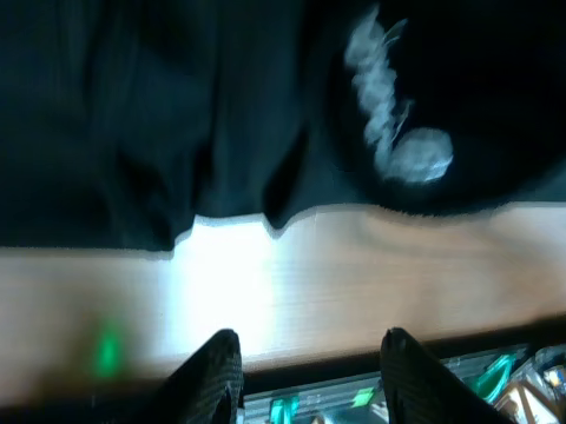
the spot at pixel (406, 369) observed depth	73 mm
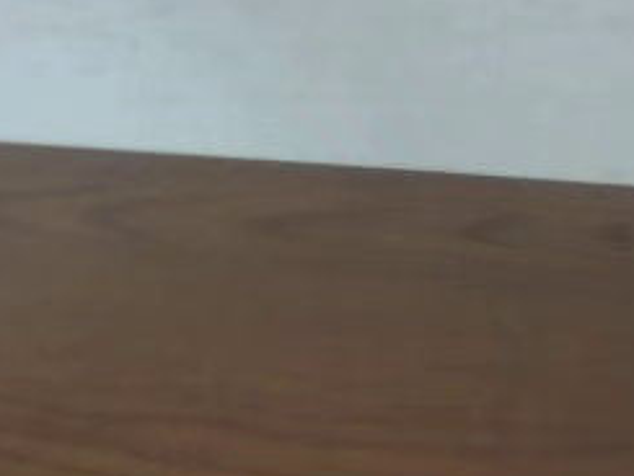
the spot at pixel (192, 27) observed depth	606 mm
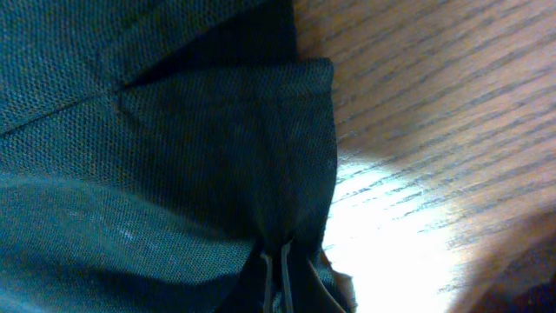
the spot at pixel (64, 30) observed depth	72 mm
